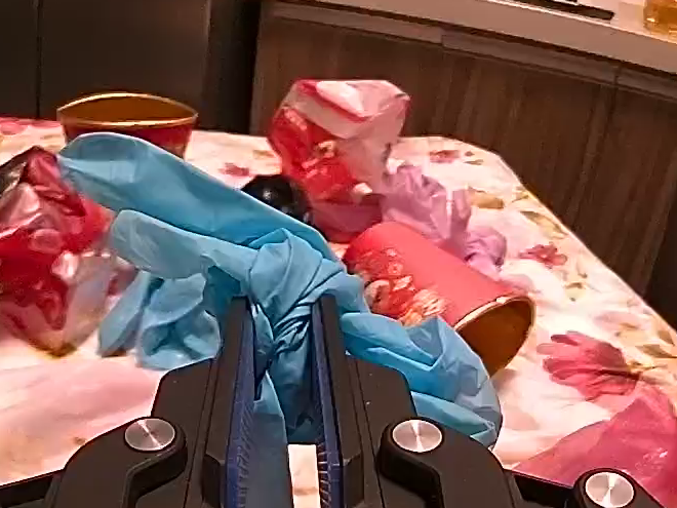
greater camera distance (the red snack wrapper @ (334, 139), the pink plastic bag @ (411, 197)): the red snack wrapper
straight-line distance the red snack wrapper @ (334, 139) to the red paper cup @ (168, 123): 167 millimeters
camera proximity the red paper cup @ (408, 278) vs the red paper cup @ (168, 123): the red paper cup @ (408, 278)
